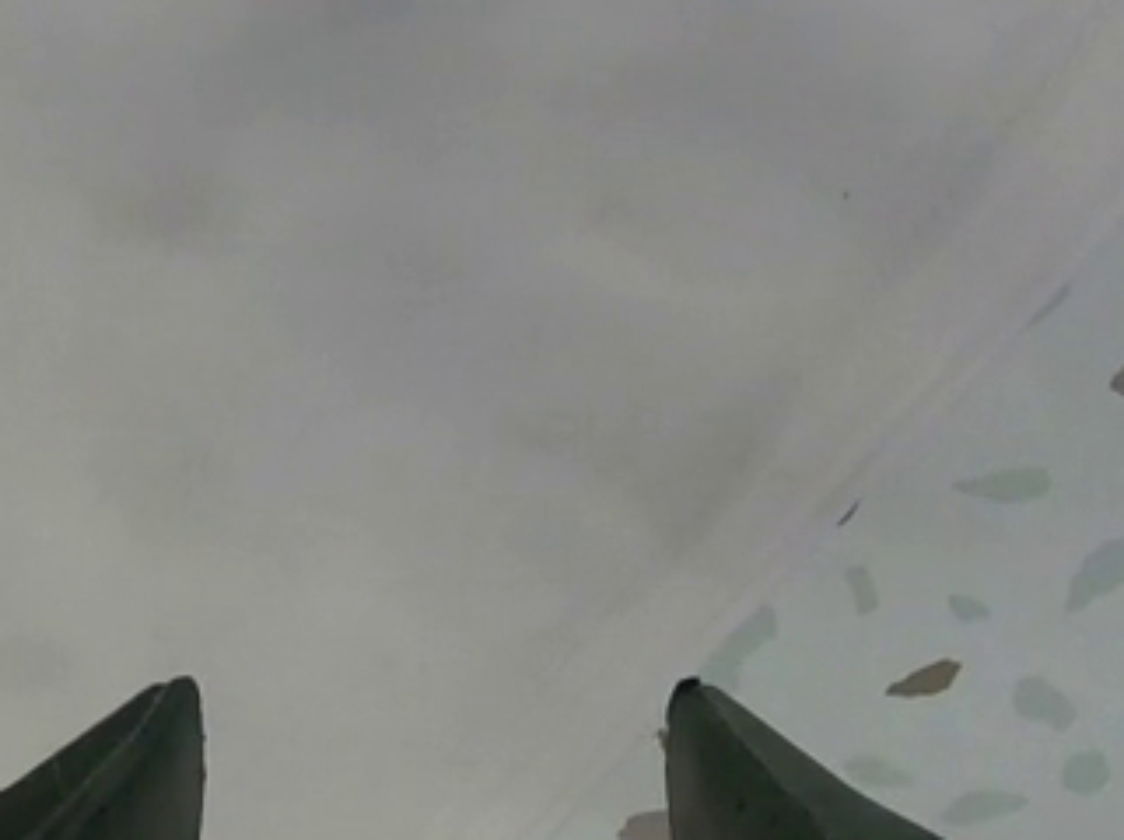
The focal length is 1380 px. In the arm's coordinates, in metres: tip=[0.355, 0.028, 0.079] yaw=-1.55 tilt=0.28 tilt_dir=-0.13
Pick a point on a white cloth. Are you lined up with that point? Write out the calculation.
White cloth: pixel (1, 204)
Spot straight below the gripper: (416, 401)
Offset right in the image ~ -0.056 m
Offset up in the image ~ 0.031 m
Image right, in the arm's axes = (cos(yaw), sin(yaw)) = (cos(-1.55), sin(-1.55)) = (0.021, -1.000)
Image up, in the arm's axes = (-sin(yaw), cos(yaw)) = (1.000, 0.021)
Move = offset right * image right + offset up * image up = -0.056 * (0.021, -1.000) + 0.031 * (1.000, 0.021) = (0.030, 0.057) m
Goal = tip + move = (0.355, 0.028) + (0.030, 0.057) = (0.385, 0.085) m
Distance to move = sqrt(0.030**2 + 0.057**2) = 0.064 m
Lined up (within 0.02 m)? 0.064 >= 0.02, so no
